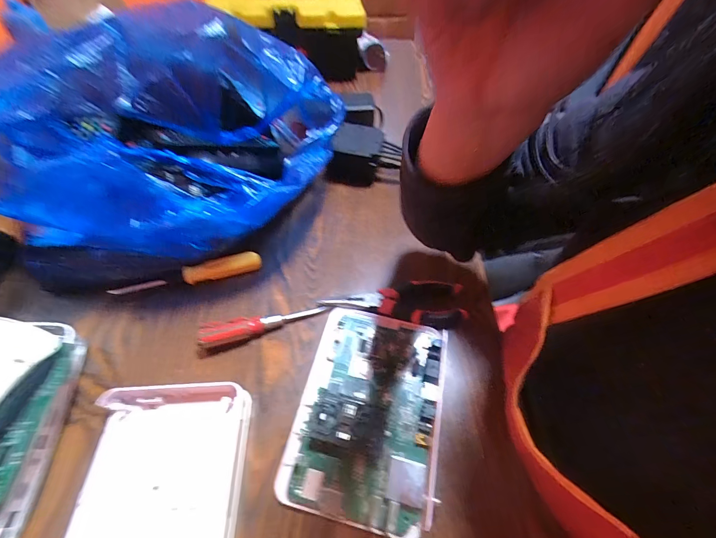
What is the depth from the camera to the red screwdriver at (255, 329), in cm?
32.3
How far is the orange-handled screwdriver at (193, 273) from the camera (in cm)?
36.6
